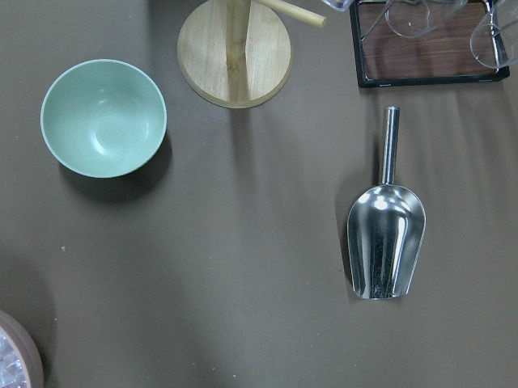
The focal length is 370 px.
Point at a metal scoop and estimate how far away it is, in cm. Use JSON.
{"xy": [385, 239], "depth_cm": 45.9}
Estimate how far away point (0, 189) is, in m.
0.45
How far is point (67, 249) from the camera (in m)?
0.45
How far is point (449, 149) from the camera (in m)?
0.51
